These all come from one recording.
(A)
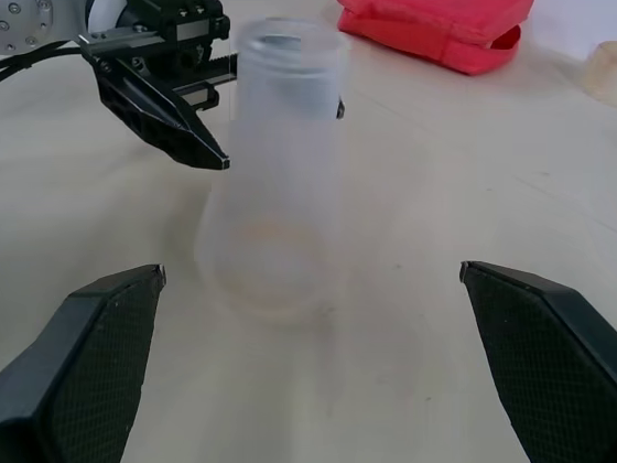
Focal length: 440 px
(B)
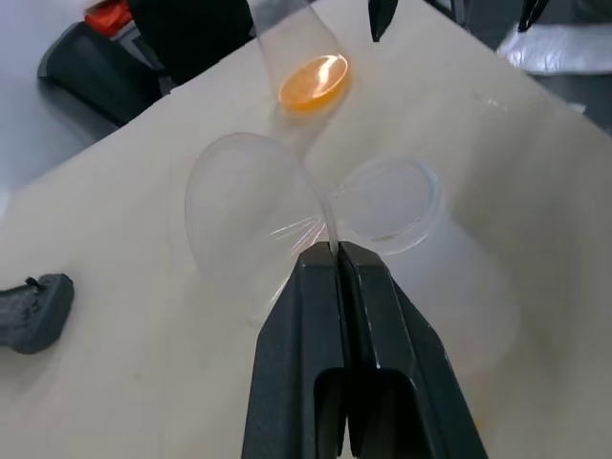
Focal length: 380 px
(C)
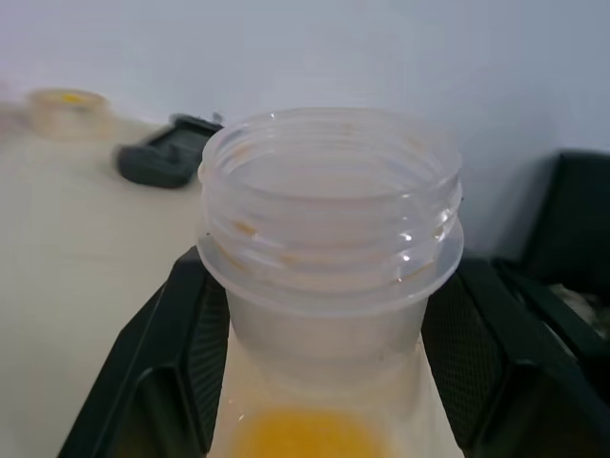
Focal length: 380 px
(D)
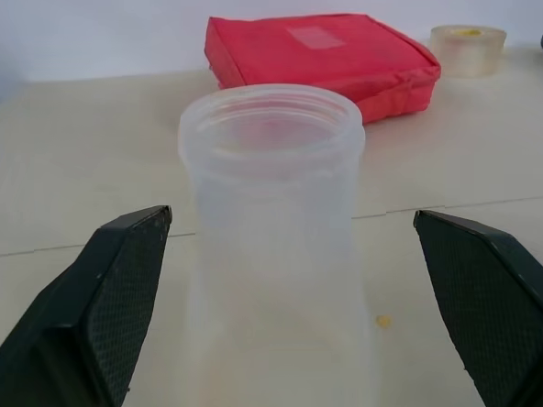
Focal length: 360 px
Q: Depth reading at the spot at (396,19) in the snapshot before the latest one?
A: 74.0 centimeters
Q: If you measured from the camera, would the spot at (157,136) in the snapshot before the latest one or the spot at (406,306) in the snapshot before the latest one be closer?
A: the spot at (406,306) in the snapshot before the latest one
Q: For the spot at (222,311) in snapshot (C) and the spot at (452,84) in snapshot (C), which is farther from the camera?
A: the spot at (452,84) in snapshot (C)
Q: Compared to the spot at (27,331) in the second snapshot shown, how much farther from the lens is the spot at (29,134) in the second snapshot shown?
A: 43.6 centimeters
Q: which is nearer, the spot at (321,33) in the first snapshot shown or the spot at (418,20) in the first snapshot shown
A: the spot at (321,33) in the first snapshot shown
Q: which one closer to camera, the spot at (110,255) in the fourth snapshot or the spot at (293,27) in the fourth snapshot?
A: the spot at (110,255) in the fourth snapshot
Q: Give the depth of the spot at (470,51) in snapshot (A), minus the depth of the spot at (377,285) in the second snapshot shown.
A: 46.2 centimeters
